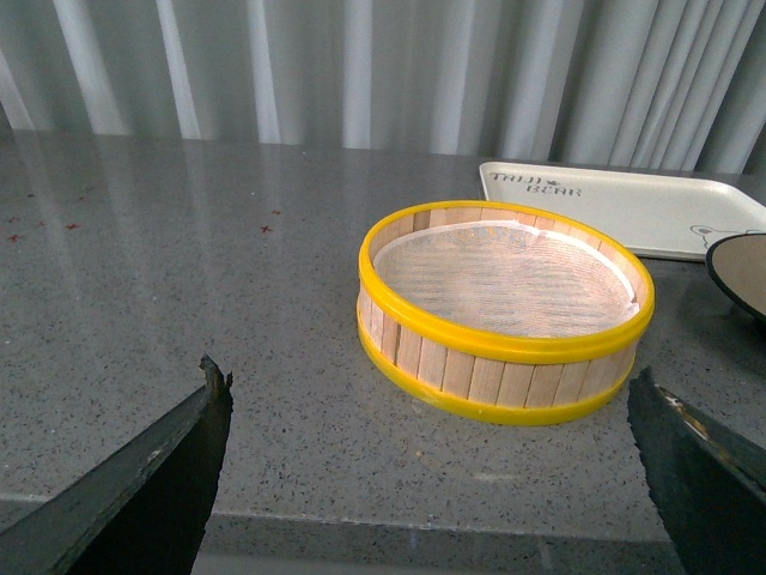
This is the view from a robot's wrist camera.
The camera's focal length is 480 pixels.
Moving sideways, through which edge could the cream-white tray at (698, 221) leave the frame only after the longer trip: left or right?
Left.

Which direction, right or left, would you tug the cream-white tray at (698, 221) to get it nearer the middle of the image?
Left.

